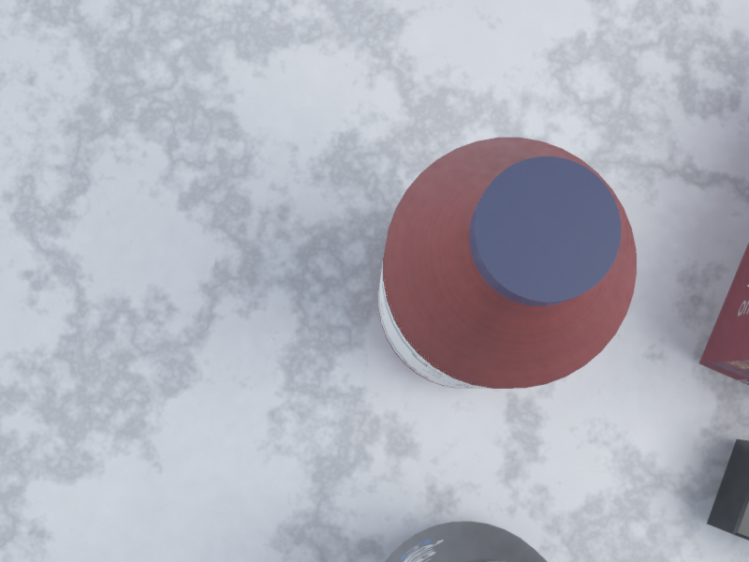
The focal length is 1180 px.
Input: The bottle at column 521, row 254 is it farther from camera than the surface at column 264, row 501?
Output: No
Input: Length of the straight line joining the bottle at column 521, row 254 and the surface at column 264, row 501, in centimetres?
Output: Approximately 22.8 cm
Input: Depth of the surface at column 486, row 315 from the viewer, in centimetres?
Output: Approximately 27.1 cm
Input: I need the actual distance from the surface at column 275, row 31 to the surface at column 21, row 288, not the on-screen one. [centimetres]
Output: Approximately 13.8 cm
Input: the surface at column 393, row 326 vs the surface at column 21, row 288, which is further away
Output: The surface at column 21, row 288
